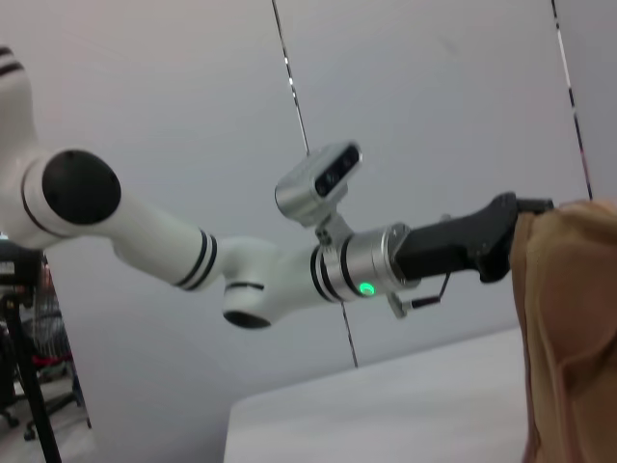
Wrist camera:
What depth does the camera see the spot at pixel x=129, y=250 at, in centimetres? 52.7 cm
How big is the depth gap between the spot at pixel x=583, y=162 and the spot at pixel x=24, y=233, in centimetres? 39.4 cm
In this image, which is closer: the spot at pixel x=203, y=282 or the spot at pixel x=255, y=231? the spot at pixel x=203, y=282
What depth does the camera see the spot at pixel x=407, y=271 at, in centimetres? 51.4 cm
